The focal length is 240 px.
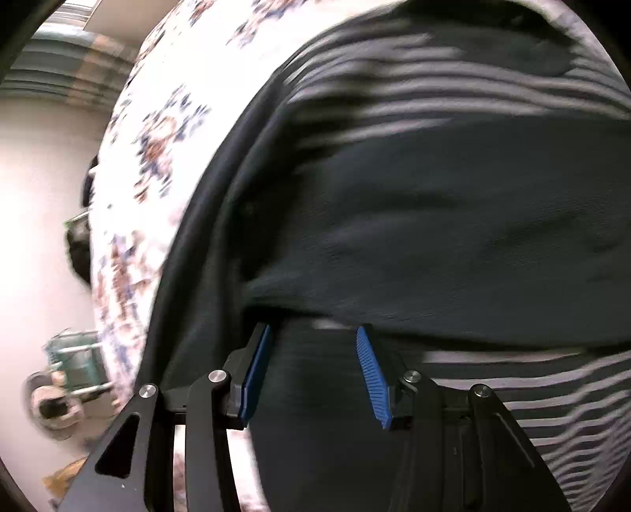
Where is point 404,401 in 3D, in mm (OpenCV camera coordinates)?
(29, 45, 67)

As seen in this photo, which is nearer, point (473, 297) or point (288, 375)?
point (473, 297)

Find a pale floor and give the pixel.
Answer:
(35, 220)

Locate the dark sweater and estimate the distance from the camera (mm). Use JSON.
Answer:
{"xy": [453, 220], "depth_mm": 131}

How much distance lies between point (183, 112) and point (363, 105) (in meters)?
0.267

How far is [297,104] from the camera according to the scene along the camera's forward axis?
0.154 meters

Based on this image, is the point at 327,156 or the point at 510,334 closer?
the point at 510,334

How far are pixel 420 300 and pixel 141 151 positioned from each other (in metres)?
0.461

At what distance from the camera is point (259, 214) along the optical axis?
176 millimetres

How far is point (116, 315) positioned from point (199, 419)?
463 millimetres

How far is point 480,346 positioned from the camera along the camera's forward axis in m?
0.120

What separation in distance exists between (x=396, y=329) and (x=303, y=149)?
5.59 inches

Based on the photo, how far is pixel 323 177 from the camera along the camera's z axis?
0.540ft

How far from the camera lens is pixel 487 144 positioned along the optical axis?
0.394 feet

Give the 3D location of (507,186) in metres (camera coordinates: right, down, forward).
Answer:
(0.124, -0.051, 0.115)

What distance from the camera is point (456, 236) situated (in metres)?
0.129

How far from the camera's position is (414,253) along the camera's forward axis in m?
0.139

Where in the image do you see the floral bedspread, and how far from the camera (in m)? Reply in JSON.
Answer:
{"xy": [157, 157], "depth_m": 0.278}

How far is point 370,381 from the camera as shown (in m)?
0.087

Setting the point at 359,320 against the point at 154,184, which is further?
the point at 154,184
